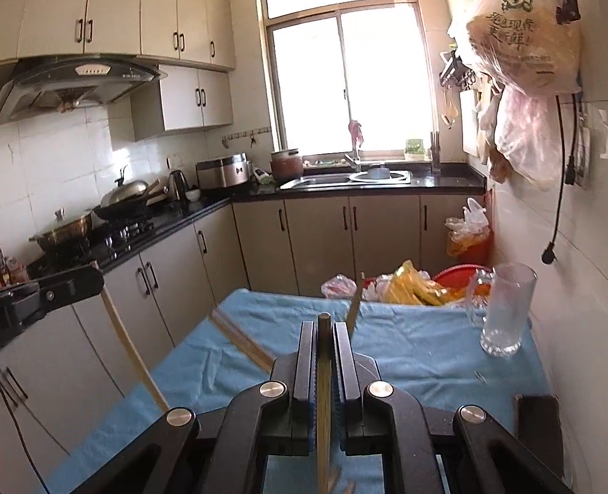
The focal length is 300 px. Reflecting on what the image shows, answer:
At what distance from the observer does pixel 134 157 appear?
5.374ft

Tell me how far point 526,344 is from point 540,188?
34.1cm

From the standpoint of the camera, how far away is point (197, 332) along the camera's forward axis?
24.14 inches

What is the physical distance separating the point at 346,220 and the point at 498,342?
1189 millimetres

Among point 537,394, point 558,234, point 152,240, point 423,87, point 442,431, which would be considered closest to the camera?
point 442,431

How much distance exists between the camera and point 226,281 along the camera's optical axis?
175.6 centimetres

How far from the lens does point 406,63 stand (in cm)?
165.9

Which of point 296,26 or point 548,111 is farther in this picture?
point 296,26

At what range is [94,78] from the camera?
892 mm

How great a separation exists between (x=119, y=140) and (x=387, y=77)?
1.795m

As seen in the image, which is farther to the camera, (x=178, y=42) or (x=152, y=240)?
(x=178, y=42)

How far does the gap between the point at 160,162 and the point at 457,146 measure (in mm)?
1978

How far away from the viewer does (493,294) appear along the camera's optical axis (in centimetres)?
42.5

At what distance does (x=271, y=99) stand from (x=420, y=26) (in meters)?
1.206

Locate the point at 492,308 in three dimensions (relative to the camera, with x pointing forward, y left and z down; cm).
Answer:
(42.6, -32.0, 10.3)

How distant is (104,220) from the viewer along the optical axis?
51.19 inches

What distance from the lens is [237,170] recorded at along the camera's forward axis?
1772mm

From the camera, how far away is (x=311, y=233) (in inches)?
65.90

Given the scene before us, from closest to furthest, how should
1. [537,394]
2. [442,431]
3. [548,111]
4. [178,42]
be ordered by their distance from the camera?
[442,431], [537,394], [548,111], [178,42]

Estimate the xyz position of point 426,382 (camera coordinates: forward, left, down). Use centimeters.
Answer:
(41.0, -19.3, 21.5)

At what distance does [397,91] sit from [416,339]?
71.27 inches

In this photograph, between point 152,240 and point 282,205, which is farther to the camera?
point 282,205

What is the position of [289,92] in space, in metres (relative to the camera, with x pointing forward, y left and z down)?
(2.039, 0.123, -1.169)
